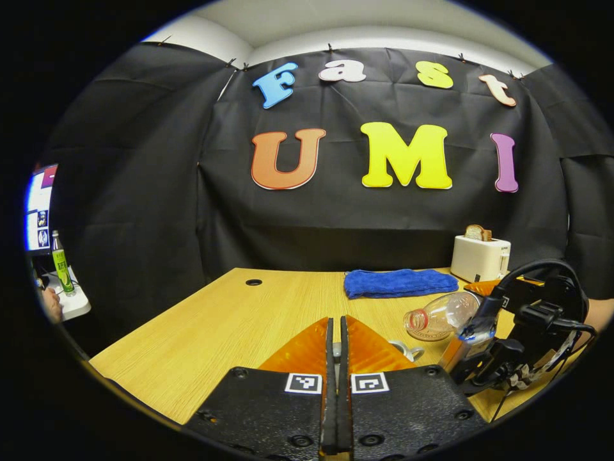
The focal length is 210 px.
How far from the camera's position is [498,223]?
0.51 m

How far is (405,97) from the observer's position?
590 millimetres

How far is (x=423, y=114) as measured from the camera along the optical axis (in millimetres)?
576

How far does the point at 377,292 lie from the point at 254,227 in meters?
0.49

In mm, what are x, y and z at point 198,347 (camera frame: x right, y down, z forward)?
(-192, 214, 247)

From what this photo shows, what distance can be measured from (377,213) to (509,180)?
0.58 meters

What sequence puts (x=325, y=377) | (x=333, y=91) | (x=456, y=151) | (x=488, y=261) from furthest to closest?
(x=333, y=91), (x=456, y=151), (x=488, y=261), (x=325, y=377)

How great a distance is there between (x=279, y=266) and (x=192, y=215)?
0.42 meters

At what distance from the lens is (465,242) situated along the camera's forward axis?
48.0cm

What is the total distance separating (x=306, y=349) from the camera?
0.10 meters

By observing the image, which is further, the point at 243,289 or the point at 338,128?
the point at 338,128

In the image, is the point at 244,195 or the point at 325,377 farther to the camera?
the point at 244,195

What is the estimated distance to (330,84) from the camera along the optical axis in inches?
26.61

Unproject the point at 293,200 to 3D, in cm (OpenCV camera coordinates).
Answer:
(-4.7, -11.8, 69.2)

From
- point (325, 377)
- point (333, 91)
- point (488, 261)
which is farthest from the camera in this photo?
point (333, 91)

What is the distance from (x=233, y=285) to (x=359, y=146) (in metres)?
0.66

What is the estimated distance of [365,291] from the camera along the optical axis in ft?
1.50

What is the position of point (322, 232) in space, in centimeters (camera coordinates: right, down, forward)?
(5.2, 0.6, 67.0)

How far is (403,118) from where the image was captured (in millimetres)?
597

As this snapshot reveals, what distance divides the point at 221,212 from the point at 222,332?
571 millimetres

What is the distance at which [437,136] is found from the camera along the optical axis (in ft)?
1.85

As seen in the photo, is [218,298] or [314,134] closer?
[218,298]

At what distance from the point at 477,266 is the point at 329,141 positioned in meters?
0.69
